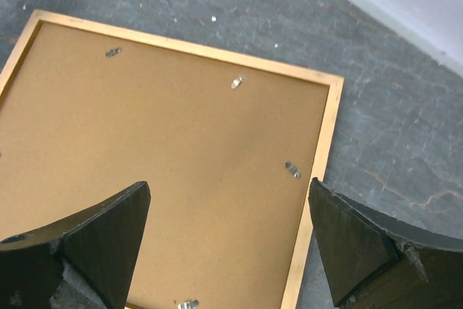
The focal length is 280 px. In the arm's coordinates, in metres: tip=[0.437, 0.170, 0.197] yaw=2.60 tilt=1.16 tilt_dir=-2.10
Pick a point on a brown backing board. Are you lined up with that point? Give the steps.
Brown backing board: at (97, 122)
Where the gripper would land if lowered vertically: (233, 211)
Gap right in the picture ≈ -0.175 m
Gap up in the picture ≈ 0.110 m
Picture right, in the arm's axes = (cos(yaw), sin(yaw)) = (cos(2.60), sin(2.60)) = (-0.857, 0.516)
Picture up, in the arm's axes = (-sin(yaw), cos(yaw)) = (-0.516, -0.857)
Move = gap right · picture right + gap up · picture up = -0.175 · (-0.857, 0.516) + 0.110 · (-0.516, -0.857) = (0.093, -0.185) m
Target = tip + move = (0.437, 0.170) + (0.093, -0.185) = (0.530, -0.015) m
Distance to move = √(0.093² + (-0.185)²) = 0.207 m
Lined up (within 0.02 m)? 0.207 ≥ 0.02, so no
